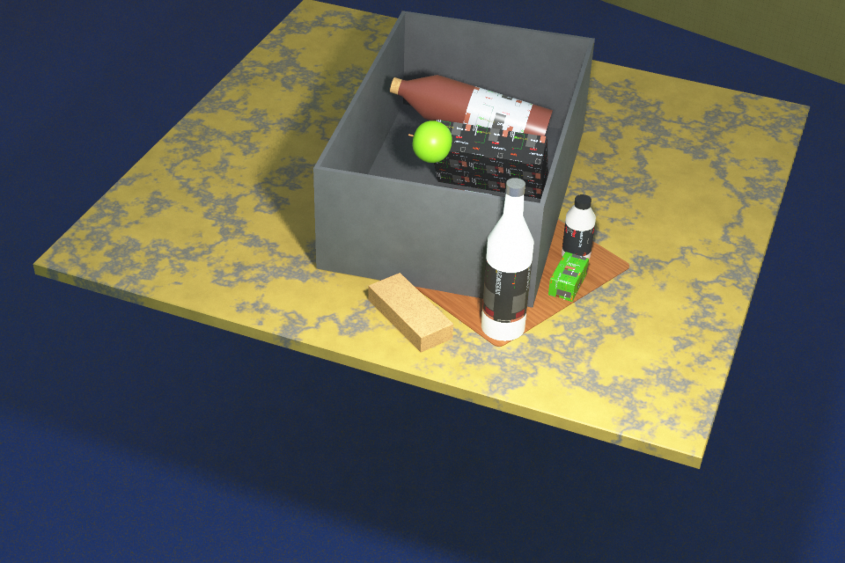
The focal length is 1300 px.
distance from camera to the bottle at <579, 228>? I need it in cm. Tell me briefly. -> The z-distance from the camera to the bottle at <579, 228> is 235 centimeters.
distance from camera to the surface at <268, 501>? I need it in cm. Tell me briefly. -> The z-distance from the camera to the surface at <268, 501> is 302 centimeters.
distance from camera to the surface at <386, 107>? I need it in cm. Tell me briefly. -> The z-distance from the camera to the surface at <386, 107> is 266 centimeters.
